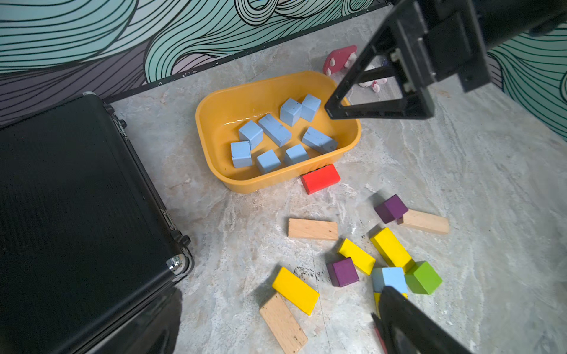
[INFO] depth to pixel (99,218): 233 mm
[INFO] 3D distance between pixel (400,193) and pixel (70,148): 503 mm
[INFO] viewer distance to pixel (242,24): 451 mm
